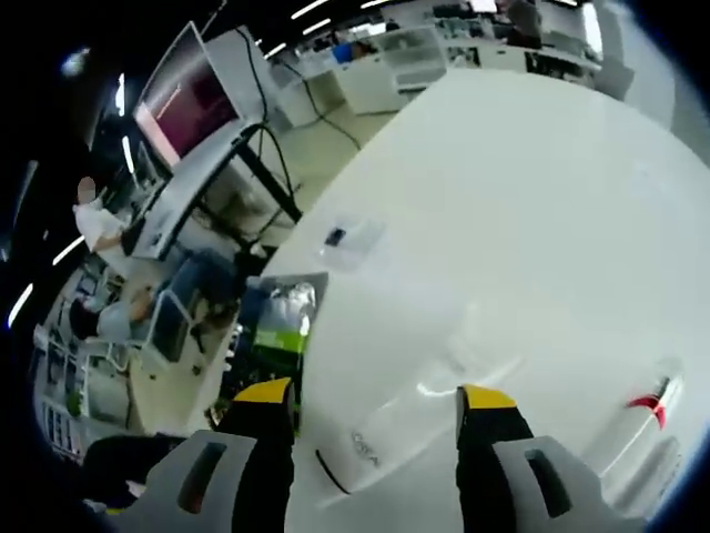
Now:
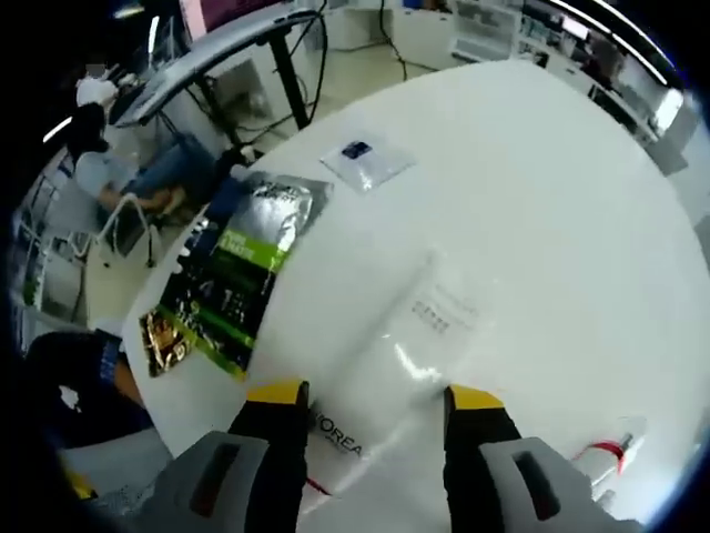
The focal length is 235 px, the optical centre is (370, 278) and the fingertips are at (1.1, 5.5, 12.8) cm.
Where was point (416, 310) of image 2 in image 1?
[433, 354]
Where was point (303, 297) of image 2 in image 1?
[328, 364]
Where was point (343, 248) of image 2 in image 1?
[347, 319]
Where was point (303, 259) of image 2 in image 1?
[321, 337]
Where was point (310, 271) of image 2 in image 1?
[330, 345]
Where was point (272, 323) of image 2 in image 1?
[310, 389]
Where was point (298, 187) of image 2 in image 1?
[301, 282]
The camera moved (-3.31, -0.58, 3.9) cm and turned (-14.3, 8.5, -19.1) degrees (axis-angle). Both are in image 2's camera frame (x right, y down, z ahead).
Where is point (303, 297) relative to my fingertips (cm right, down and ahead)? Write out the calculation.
Same point in image 1: (328, 364)
Lens distortion: too large to triangulate
Depth ~ 14.6 cm
Right of the camera = (x - centre x) * depth / focal length = (303 - 370) * 14.6 / 235 = -4.2 cm
Down from the camera = (y - centre y) * depth / focal length = (297 - 278) * 14.6 / 235 = 1.2 cm
From the fingertips = (right, down, depth) - fingertips = (-4.2, 1.2, 14.6) - (1.1, 5.5, 12.8) = (-5.3, -4.3, 1.8) cm
Between the fingers? no
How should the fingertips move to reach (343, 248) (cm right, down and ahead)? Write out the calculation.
Same point in image 1: (347, 319)
Lens distortion: small
Corrected for the turn = (347, 319) rotated by (14.3, -8.5, 19.1) degrees = (309, 245)
Shift in x = 309 - 343 = -34 px
Pixels from centre = 309 - 370 = -61 px
Depth = (focal length * move right - pixels from centre * move ahead) / shift = (235 * (-3.31) - (-61) * 3.9) / (-34) = (-777.85 - (-237.9)) / (-34) = -539.95 / (-34) = 15.9 cm
Right of the camera = (x - centre x) * depth / focal length = (343 - 370) * 15.9 / 235 = -1.8 cm
Down from the camera = (y - centre y) * depth / focal length = (248 - 278) * 15.9 / 235 = -2.0 cm
From the fingertips = (right, down, depth) - fingertips = (-1.8, -2.0, 15.9) - (1.1, 5.5, 12.8) = (-2.9, -7.5, 3.1) cm
Between the fingers? no
